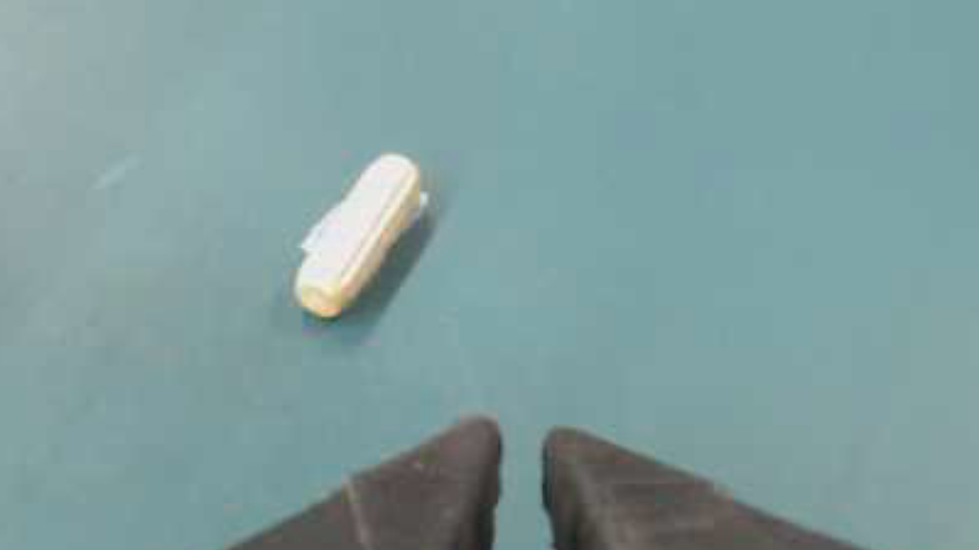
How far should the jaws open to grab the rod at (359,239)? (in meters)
0.011 m
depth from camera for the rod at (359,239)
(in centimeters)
20.7 cm
